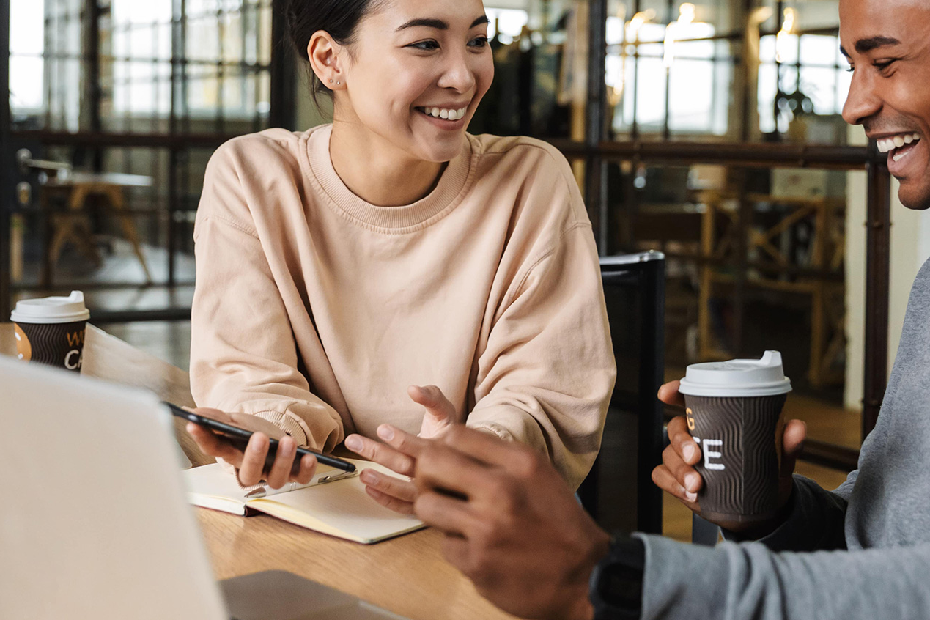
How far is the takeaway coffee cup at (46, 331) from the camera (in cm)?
129.0
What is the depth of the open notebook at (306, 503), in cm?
112.5
